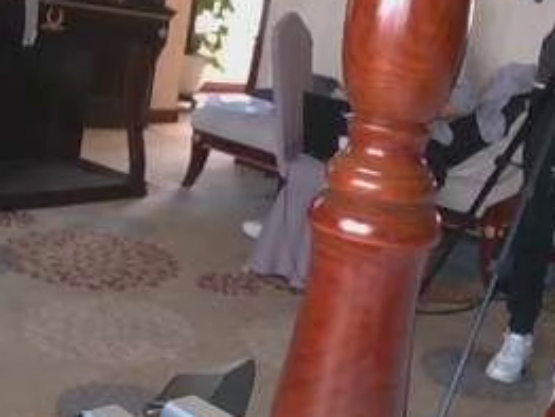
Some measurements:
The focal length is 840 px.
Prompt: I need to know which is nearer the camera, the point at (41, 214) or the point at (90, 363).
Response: the point at (90, 363)

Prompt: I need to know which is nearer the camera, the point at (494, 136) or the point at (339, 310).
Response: the point at (339, 310)

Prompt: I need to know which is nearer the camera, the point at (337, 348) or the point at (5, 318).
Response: the point at (337, 348)

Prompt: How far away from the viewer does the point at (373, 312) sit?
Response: 0.54m

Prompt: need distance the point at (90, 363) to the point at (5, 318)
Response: 0.32m

